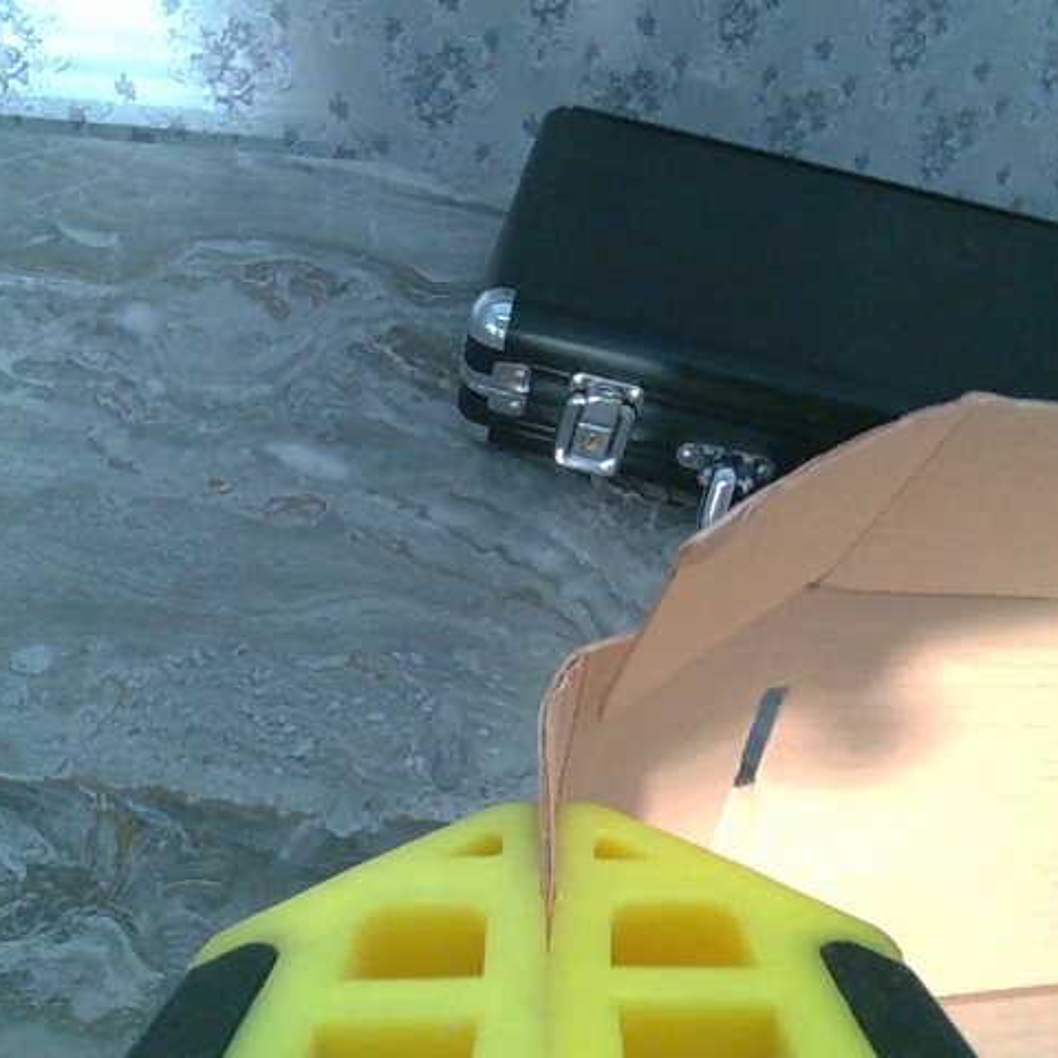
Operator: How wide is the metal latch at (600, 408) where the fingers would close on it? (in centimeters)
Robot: Looks like 2.4 cm.
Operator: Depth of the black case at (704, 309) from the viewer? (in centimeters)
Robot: Its depth is about 31.8 cm.
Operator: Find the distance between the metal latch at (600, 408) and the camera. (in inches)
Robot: 11.9 in or so.
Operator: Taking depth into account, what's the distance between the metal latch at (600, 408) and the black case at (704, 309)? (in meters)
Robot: roughly 0.058 m
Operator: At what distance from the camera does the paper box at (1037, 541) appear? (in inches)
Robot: Looks like 4.8 in.
